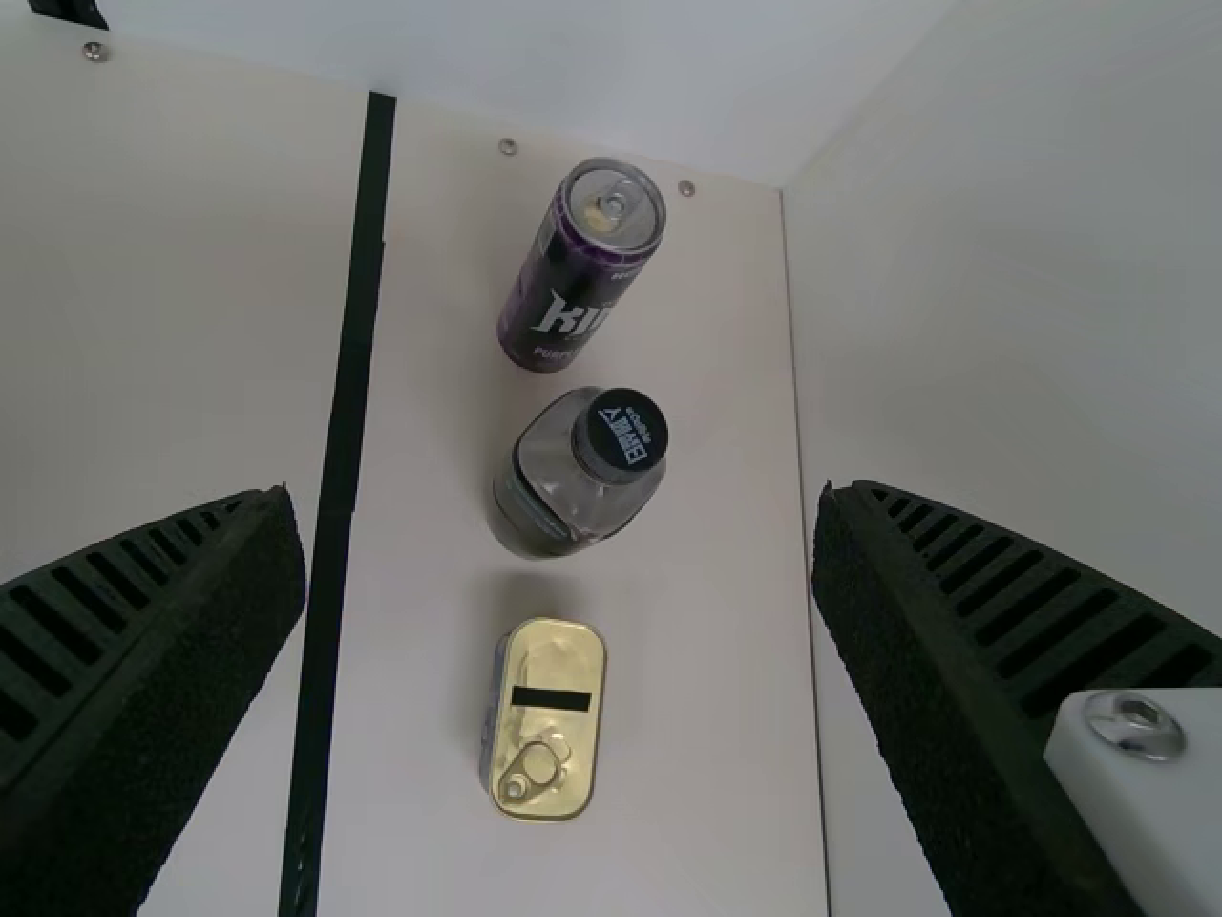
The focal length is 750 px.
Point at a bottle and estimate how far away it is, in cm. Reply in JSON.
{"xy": [575, 490], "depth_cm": 33.8}
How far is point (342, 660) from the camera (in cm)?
40.9
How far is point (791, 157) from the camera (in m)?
0.576
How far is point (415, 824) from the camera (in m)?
0.398
